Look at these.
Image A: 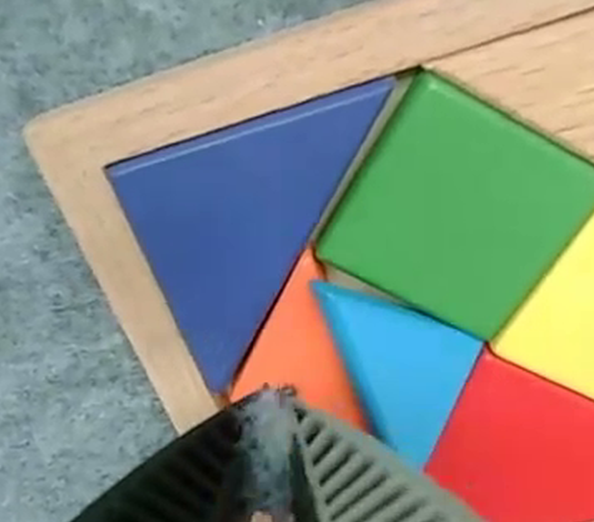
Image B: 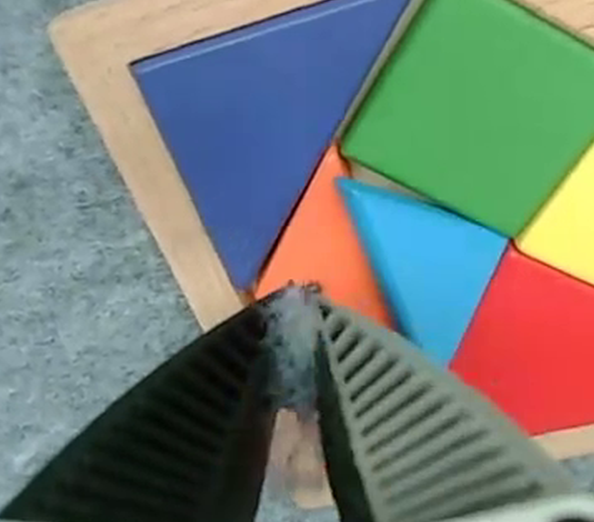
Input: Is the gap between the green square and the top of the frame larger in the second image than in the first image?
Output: no
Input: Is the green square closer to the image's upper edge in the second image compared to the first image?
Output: yes
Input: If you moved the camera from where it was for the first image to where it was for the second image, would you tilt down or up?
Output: down
